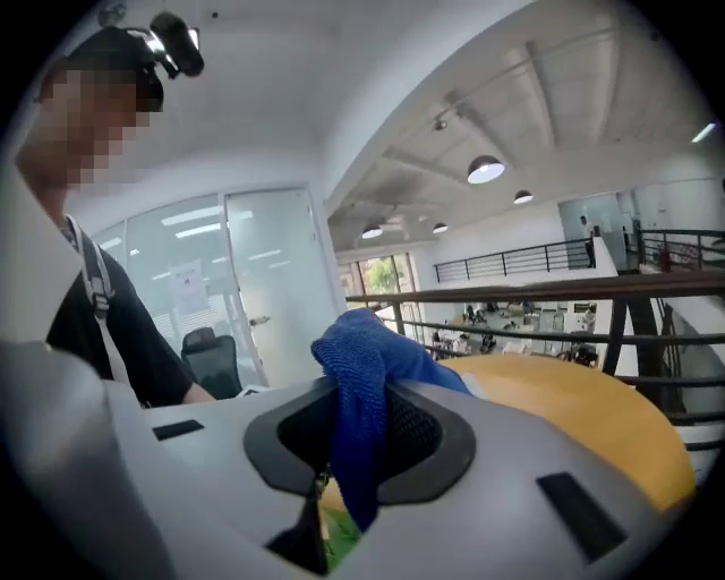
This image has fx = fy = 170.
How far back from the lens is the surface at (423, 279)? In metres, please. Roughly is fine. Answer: Approximately 6.97 metres.
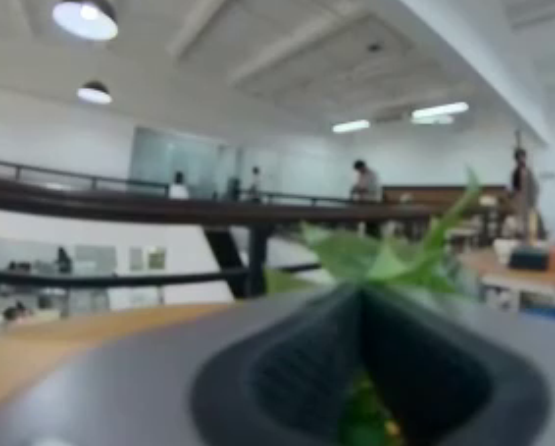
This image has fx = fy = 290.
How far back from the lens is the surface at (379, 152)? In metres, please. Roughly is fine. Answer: Approximately 6.67 metres.
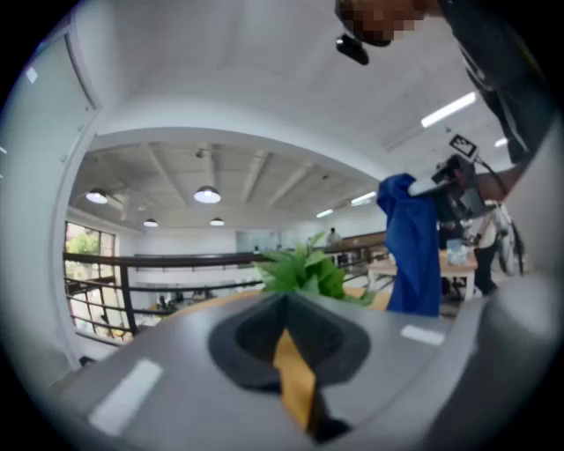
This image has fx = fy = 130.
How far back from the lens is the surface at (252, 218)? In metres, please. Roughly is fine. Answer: Approximately 6.76 metres.
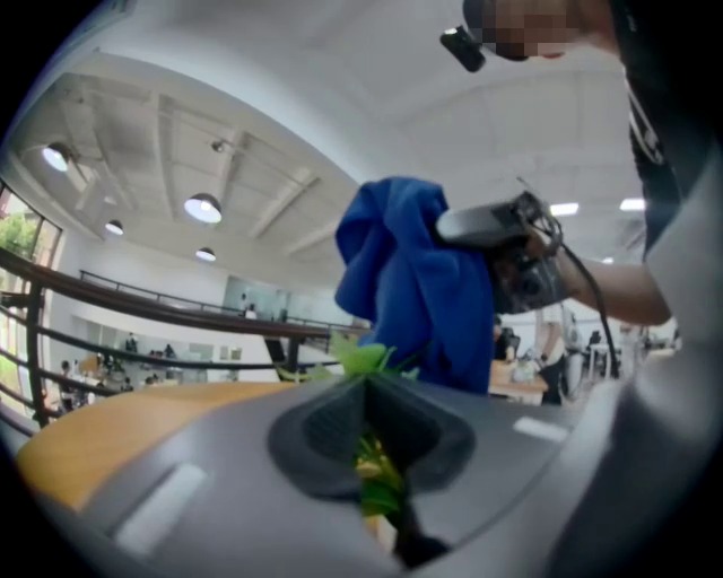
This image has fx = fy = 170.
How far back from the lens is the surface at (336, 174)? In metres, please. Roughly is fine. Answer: Approximately 1.17 metres.
